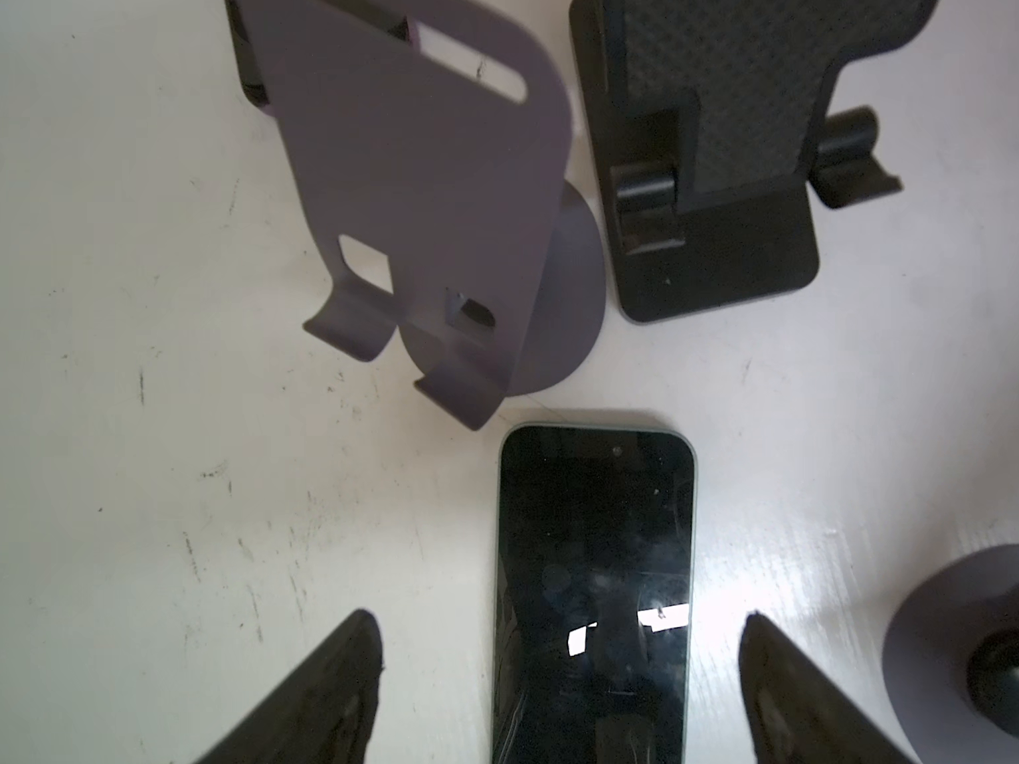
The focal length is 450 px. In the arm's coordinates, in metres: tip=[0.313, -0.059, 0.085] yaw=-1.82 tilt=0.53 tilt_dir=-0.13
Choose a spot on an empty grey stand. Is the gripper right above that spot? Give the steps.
Empty grey stand: at (420, 196)
Where the gripper would land: (572, 540)
Offset right in the picture ≈ -0.026 m
Offset up in the picture ≈ 0.083 m
Picture right, in the arm's axes = (cos(yaw), sin(yaw)) = (cos(-1.82), sin(-1.82)) = (-0.247, -0.969)
Picture up, in the arm's axes = (-sin(yaw), cos(yaw)) = (0.969, -0.247)
Move = offset right × picture right + offset up × picture up = -0.026 × (-0.247, -0.969) + 0.083 × (0.969, -0.247) = (0.087, 0.005) m
Target = tip + move = (0.313, -0.059) + (0.087, 0.005) = (0.400, -0.054) m
Length of the move = √(0.087² + 0.005²) = 0.087 m
Lined up (within 0.02 m)? 0.087 ≥ 0.02, so no
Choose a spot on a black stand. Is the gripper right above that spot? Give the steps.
Black stand: at (718, 162)
Where the gripper would land: (572, 540)
Offset right in the picture ≈ 0.039 m
Offset up in the picture ≈ 0.104 m
Picture right, in the arm's axes = (cos(yaw), sin(yaw)) = (cos(-1.82), sin(-1.82)) = (-0.247, -0.969)
Picture up, in the arm's axes = (-sin(yaw), cos(yaw)) = (0.969, -0.247)
Move = offset right × picture right + offset up × picture up = 0.039 × (-0.247, -0.969) + 0.104 × (0.969, -0.247) = (0.091, -0.063) m
Target = tip + move = (0.313, -0.059) + (0.091, -0.063) = (0.404, -0.122) m
Length of the move = √(0.091² + (-0.063)²) = 0.111 m
Lined up (within 0.02 m)? 0.111 ≥ 0.02, so no
